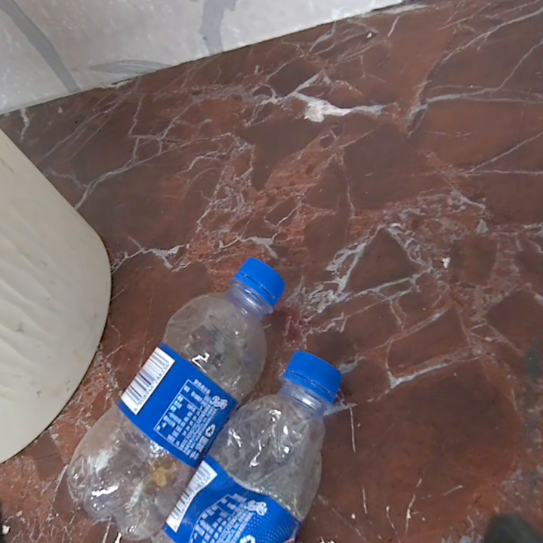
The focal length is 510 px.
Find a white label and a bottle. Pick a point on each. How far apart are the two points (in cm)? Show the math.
White label: pixel (156, 368), depth ≈ 28.3 cm
Bottle: pixel (136, 456), depth ≈ 26.4 cm
Gap across the image ≈ 3.9 cm
Depth gap = 28.3 - 26.4 = 1.9 cm
Distance = √(gap across the image² + depth gap²) = √(3.9² + 1.9²) = 4.3 cm
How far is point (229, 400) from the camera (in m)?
0.286
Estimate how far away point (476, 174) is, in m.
0.323
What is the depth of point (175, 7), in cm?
51.3
